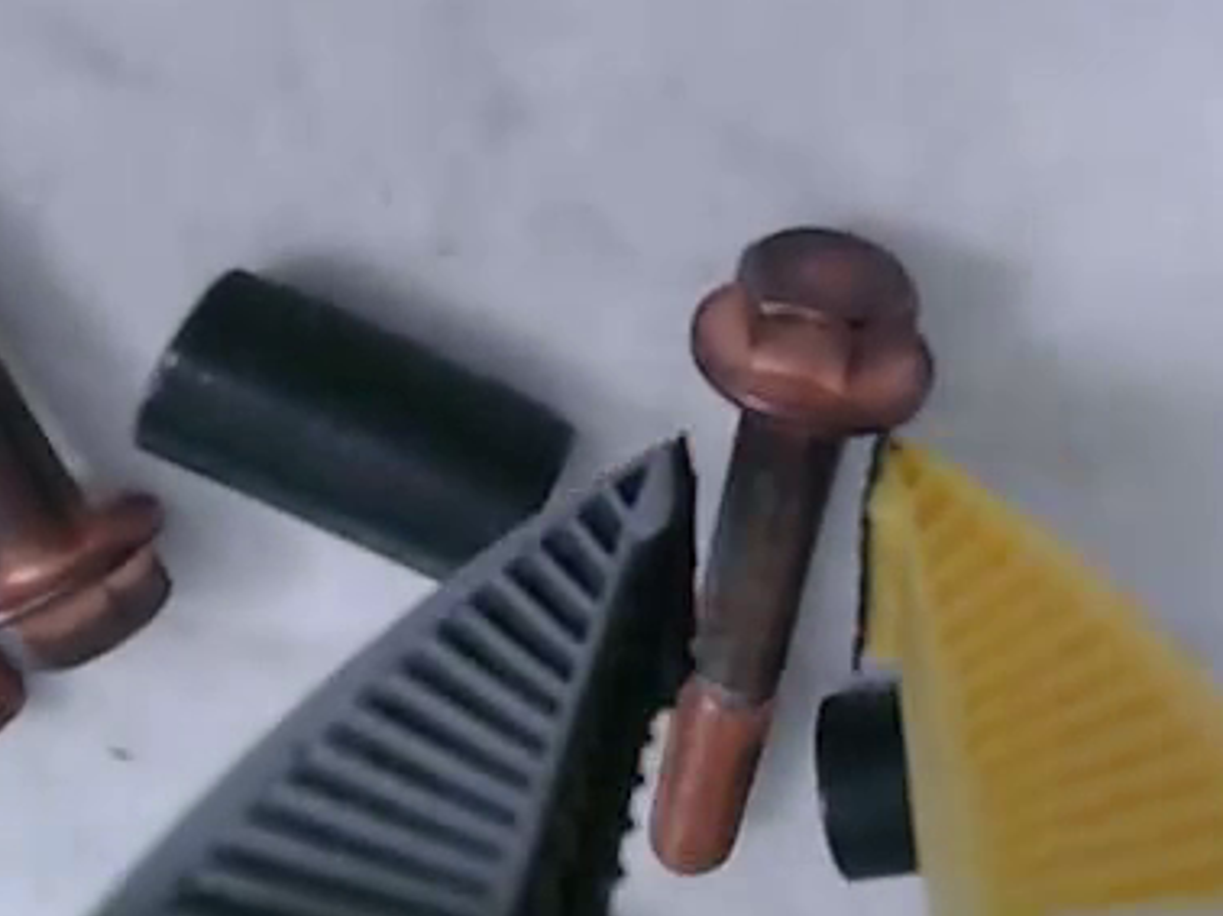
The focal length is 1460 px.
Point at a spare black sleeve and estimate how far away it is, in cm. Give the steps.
Position in the image: (351, 419)
Edges: (313, 523), (397, 333)
Apparent span = √((397 - 313)² + (523 - 333)²) = 208 px
Actual span ≈ 1.9 cm
Depth = focal length · actual span / apparent span = 1460 · 1.9 / 208 = 13.3 cm
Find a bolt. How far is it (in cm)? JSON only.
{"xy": [752, 584], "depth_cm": 13.6}
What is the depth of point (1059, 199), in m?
0.13
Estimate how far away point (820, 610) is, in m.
0.15
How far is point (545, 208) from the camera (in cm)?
13.6
